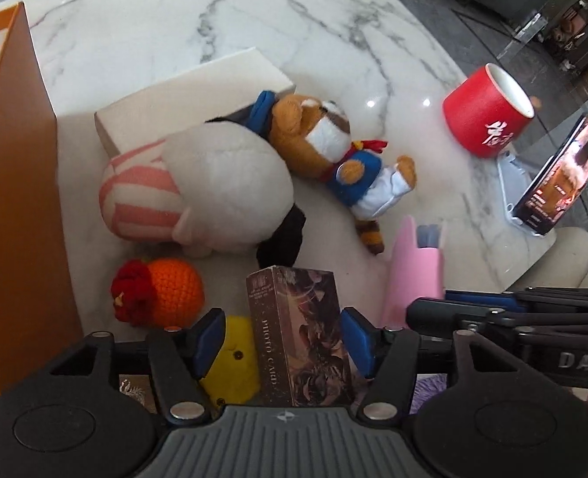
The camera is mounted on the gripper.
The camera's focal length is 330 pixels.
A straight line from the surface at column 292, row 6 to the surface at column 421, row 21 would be 156.3cm long.
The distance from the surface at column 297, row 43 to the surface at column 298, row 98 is 17.8cm.
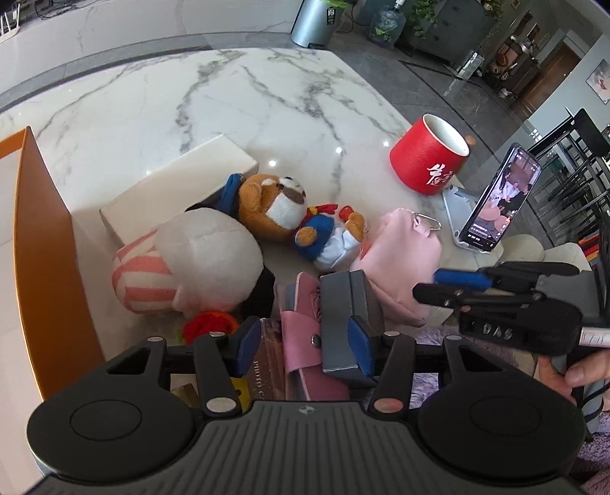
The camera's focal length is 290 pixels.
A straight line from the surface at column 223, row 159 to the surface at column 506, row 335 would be 28.9cm long.
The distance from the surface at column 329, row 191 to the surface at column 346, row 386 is 22.6cm.
